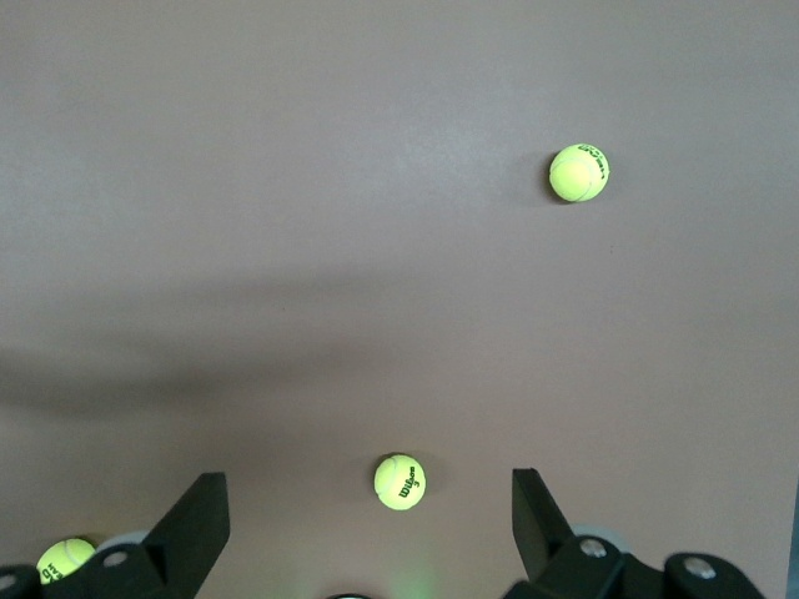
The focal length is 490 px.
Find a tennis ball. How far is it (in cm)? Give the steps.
Location: (581, 169)
Edges: (559, 153), (598, 192)
Apparent size = √((598 − 559)² + (192 − 153)²) = 55 px
Actual size ≈ 6.4 cm
Distance = focal length × actual size / apparent size = 490 × 6.4 / 55 = 57.0 cm
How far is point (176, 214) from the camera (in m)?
0.59
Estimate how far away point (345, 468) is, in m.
0.67
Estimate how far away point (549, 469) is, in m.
0.69
